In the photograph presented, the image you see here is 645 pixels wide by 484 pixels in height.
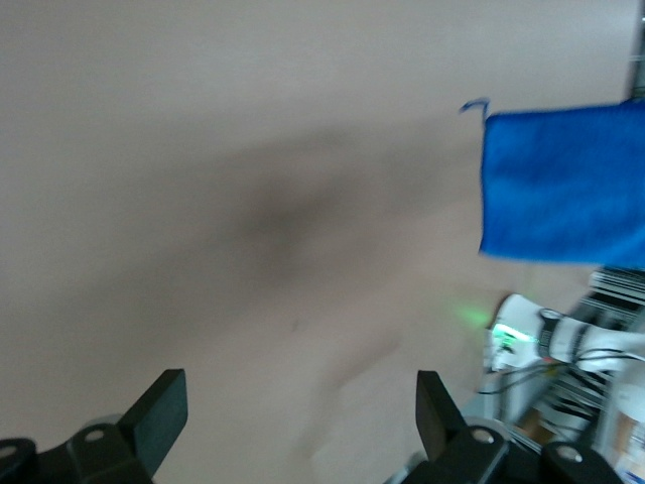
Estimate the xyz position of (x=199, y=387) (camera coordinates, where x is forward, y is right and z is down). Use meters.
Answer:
(0.553, -0.180, 0.201)

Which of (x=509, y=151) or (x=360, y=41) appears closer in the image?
(x=509, y=151)

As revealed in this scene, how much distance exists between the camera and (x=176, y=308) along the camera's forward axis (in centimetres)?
50.8

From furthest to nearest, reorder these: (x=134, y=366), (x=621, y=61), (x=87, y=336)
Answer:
1. (x=621, y=61)
2. (x=134, y=366)
3. (x=87, y=336)

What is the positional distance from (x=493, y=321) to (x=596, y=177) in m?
0.79

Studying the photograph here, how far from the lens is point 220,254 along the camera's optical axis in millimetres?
531

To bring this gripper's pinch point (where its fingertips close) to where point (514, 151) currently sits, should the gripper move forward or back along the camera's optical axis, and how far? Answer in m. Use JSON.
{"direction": "forward", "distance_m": 0.217}

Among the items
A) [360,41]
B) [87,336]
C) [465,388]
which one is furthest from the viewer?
[465,388]

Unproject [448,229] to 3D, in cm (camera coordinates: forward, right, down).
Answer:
(84.8, 26.8, -3.7)

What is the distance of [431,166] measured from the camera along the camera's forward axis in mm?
767

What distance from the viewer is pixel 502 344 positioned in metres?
1.09

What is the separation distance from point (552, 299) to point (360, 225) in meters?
0.97

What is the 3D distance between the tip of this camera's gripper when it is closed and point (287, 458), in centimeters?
61.7

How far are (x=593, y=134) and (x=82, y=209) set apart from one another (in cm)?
51.7

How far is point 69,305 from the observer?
0.43 meters

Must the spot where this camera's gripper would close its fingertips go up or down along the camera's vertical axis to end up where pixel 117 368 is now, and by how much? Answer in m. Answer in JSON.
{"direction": "down", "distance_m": 0.088}

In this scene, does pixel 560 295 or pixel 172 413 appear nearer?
pixel 172 413

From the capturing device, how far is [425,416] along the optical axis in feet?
0.44

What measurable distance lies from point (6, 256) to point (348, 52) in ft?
1.67

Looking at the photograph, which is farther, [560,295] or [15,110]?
[560,295]

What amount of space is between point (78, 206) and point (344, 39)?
1.401 ft

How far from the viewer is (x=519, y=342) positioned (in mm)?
1043

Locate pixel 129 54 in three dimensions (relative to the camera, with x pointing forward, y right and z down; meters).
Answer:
(0.416, -0.211, -0.206)

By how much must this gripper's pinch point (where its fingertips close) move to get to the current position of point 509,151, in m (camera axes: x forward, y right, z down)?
(0.219, 0.192, -0.156)

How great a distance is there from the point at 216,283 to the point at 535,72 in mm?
900

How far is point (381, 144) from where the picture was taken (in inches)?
26.43

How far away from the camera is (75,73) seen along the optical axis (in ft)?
1.28
